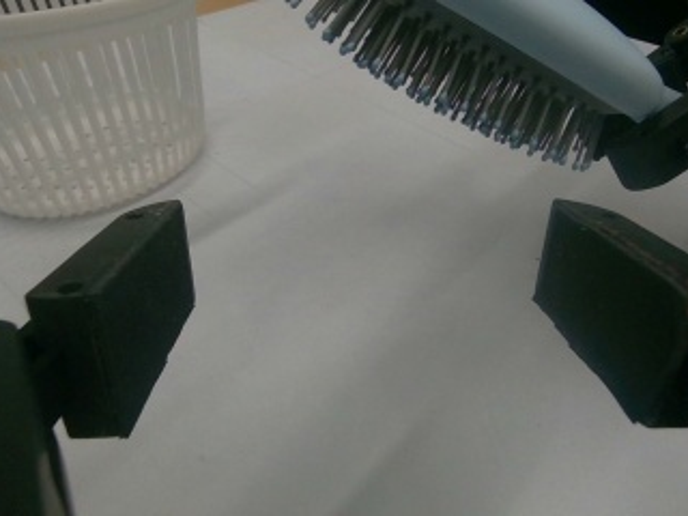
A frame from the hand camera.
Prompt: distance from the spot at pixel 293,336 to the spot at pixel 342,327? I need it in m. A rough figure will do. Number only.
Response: 0.02

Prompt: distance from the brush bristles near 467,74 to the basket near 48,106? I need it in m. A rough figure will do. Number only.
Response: 0.16

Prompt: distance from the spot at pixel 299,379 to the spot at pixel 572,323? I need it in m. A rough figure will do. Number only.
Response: 0.11

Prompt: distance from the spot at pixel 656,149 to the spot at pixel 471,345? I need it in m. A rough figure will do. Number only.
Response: 0.10

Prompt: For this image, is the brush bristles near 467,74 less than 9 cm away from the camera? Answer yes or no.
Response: No.

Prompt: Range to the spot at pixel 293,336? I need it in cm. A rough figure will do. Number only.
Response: 19

